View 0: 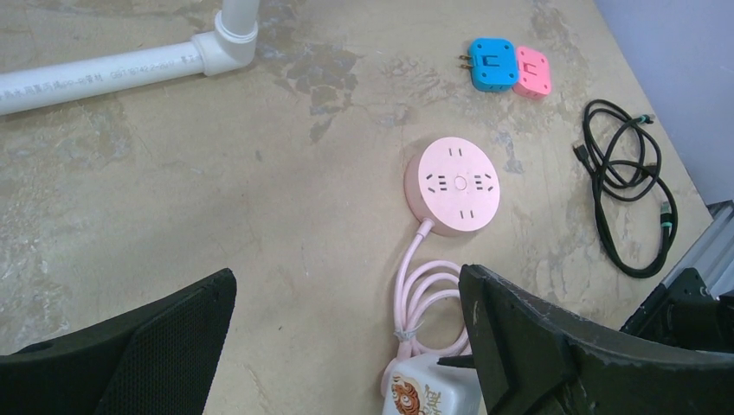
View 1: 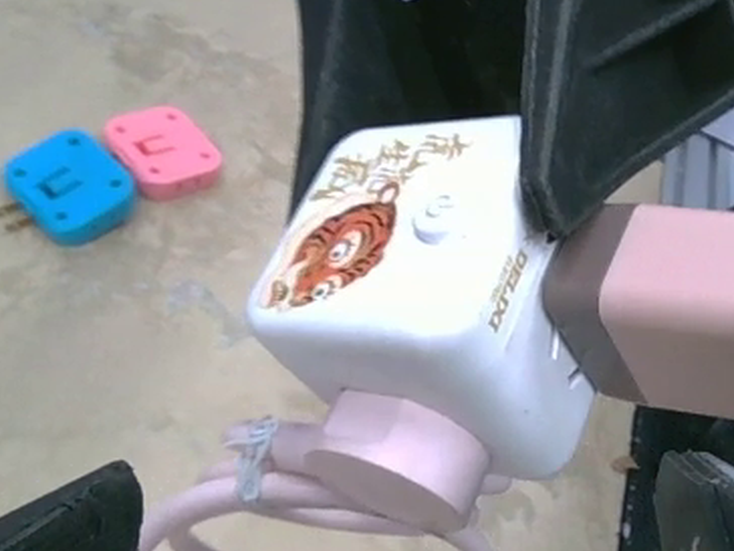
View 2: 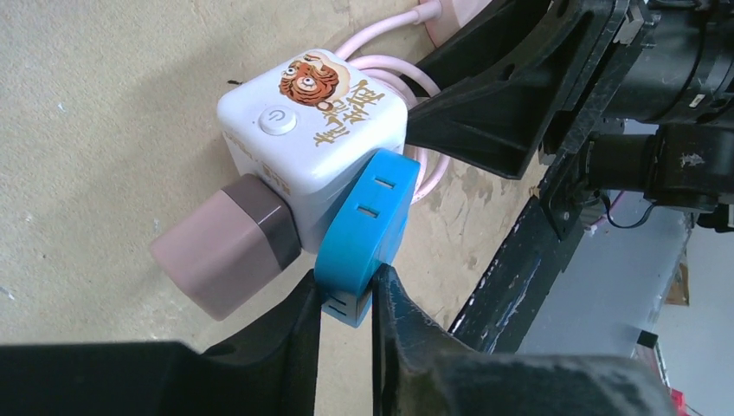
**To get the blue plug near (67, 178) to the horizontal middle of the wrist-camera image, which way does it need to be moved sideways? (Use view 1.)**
Right

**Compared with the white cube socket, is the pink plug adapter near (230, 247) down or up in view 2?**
Down

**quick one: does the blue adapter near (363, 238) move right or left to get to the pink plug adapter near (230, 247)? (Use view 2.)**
Left

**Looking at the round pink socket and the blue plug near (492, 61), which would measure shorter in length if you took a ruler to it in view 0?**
The blue plug

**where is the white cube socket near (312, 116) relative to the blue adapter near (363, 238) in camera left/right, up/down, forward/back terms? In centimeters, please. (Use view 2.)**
1.9 cm left / 4.2 cm up / 1.5 cm forward

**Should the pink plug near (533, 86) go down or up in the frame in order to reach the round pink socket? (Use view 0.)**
Down

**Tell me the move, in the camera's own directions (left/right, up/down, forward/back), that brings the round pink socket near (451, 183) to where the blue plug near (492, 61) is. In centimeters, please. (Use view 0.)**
6.7 cm right / 15.6 cm up / 7.6 cm forward

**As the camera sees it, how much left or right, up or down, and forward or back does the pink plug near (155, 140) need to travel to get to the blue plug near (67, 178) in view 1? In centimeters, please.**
3.3 cm left / 3.3 cm down / 5.2 cm back

